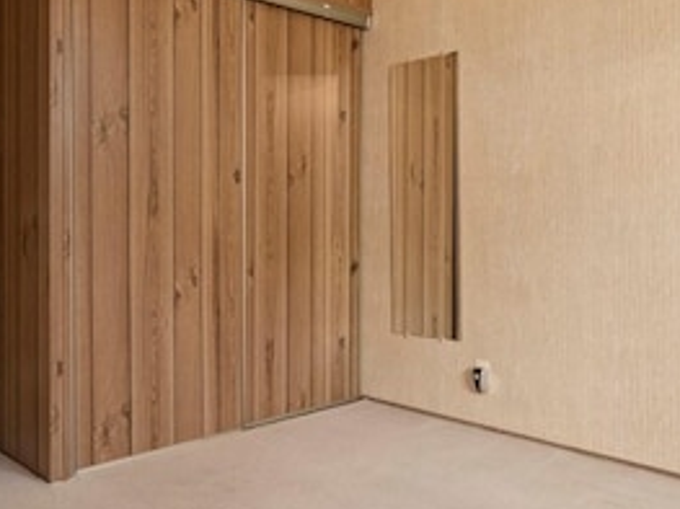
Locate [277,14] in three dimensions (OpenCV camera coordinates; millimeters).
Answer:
(-345, -1277, 3696)

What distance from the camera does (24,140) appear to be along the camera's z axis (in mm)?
2835

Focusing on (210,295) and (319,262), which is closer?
(210,295)

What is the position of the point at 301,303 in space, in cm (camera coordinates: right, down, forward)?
(-24, 26, 394)

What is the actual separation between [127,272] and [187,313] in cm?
39

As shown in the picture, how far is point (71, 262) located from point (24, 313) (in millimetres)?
332

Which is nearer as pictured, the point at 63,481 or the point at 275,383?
the point at 63,481

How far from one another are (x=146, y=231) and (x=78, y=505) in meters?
1.17

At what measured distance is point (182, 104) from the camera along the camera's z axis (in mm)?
3242

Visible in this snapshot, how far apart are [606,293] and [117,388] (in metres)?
2.21

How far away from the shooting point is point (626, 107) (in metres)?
3.35

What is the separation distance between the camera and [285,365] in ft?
12.6

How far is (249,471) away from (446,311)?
1.45 m

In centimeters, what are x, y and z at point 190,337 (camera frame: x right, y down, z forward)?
(-73, 39, 334)

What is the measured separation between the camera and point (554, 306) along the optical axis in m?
3.61

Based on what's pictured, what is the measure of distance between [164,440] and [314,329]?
1.10m

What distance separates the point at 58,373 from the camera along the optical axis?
2750 mm

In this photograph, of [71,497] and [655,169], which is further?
[655,169]

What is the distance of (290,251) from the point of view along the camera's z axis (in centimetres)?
386

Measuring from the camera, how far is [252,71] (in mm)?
3576

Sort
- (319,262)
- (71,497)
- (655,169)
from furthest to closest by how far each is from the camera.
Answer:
1. (319,262)
2. (655,169)
3. (71,497)

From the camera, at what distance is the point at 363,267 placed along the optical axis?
433 centimetres

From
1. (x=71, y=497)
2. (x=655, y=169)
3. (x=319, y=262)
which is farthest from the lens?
(x=319, y=262)
